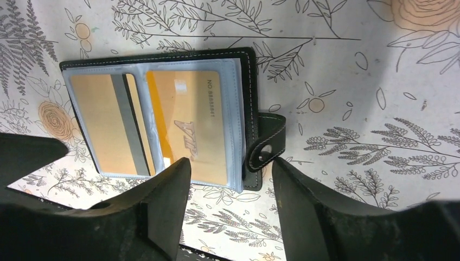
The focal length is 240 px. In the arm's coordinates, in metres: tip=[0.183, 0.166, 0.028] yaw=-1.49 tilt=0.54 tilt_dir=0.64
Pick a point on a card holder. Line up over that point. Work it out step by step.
Card holder: pixel (131, 142)
Where the gripper would land: (237, 150)
Offset right in the picture ≈ -0.089 m
Offset up in the picture ≈ -0.006 m (measured in the arm's xy plane; from this camera angle, the point appears above the landing spot)
Picture right, in the arm's axes = (cos(yaw), sin(yaw)) = (cos(-1.49), sin(-1.49)) = (0.081, -0.997)
Picture up, in the arm's axes = (-sin(yaw), cos(yaw)) = (0.997, 0.081)
Move = offset right * picture right + offset up * picture up = -0.089 * (0.081, -0.997) + (-0.006) * (0.997, 0.081) = (-0.013, 0.088) m
Goal = tip + move = (0.183, 0.166) + (-0.013, 0.088) = (0.170, 0.254) m
Length of the move = sqrt((-0.013)^2 + 0.088^2) = 0.089 m
Lined up to begin with (within 0.02 m)? 0.089 >= 0.02, so no
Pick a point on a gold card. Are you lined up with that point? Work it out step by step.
Gold card: pixel (184, 91)
Where the gripper would land: (237, 150)
Offset right in the picture ≈ -0.036 m
Offset up in the picture ≈ 0.039 m
Picture right, in the arm's axes = (cos(yaw), sin(yaw)) = (cos(-1.49), sin(-1.49)) = (0.081, -0.997)
Picture up, in the arm's axes = (-sin(yaw), cos(yaw)) = (0.997, 0.081)
Move = offset right * picture right + offset up * picture up = -0.036 * (0.081, -0.997) + 0.039 * (0.997, 0.081) = (0.036, 0.039) m
Goal = tip + move = (0.183, 0.166) + (0.036, 0.039) = (0.219, 0.205) m
Length of the move = sqrt(0.036^2 + 0.039^2) = 0.053 m
Lined up (within 0.02 m)? 0.053 >= 0.02, so no
